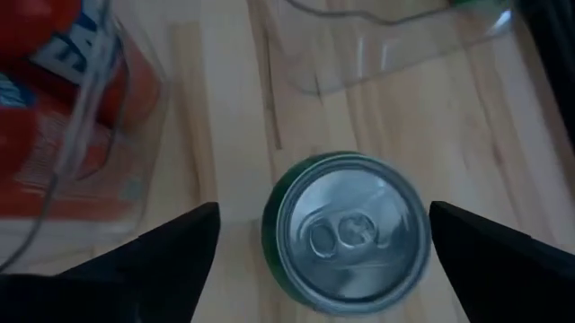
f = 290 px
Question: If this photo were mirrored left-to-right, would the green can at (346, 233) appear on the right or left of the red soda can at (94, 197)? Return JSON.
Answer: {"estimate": "left"}

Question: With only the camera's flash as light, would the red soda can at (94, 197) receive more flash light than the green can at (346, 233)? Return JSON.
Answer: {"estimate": "no"}

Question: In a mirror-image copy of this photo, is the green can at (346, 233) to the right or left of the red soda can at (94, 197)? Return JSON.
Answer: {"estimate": "left"}

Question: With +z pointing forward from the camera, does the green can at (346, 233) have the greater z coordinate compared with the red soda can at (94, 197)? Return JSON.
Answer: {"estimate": "no"}

